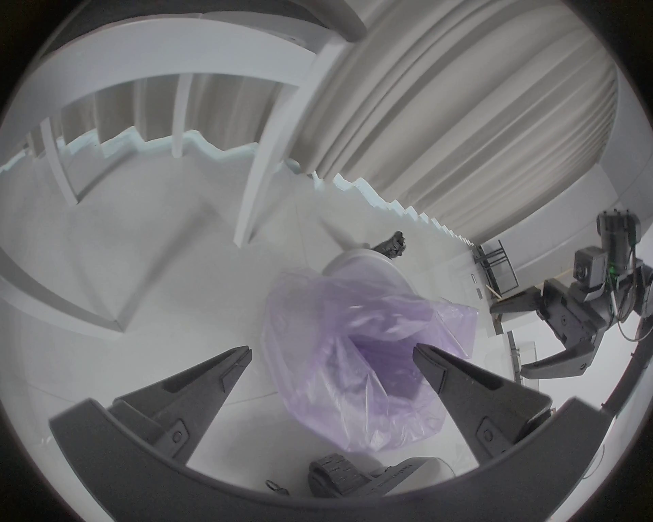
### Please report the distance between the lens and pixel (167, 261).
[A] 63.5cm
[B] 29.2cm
B

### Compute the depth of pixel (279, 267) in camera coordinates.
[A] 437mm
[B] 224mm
A

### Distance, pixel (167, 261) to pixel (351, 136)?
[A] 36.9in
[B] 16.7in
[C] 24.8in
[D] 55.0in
C

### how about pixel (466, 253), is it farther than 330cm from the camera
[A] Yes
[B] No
B

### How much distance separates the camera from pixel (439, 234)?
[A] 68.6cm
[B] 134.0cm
B

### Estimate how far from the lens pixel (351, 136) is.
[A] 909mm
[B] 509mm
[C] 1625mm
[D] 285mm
B

